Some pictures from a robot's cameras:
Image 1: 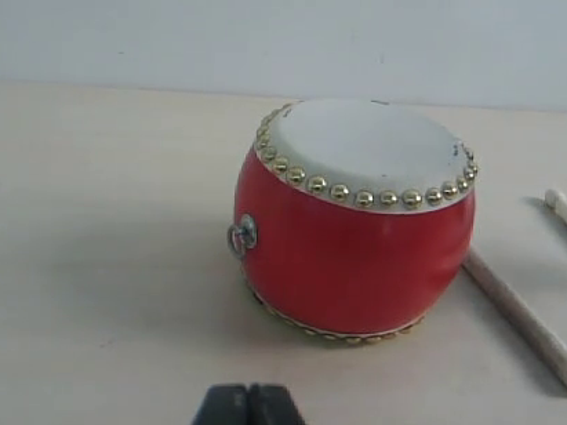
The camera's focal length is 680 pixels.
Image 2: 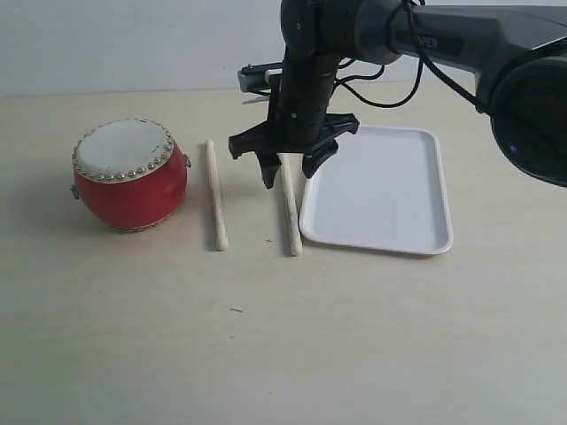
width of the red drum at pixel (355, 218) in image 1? Roughly 13.4 cm.
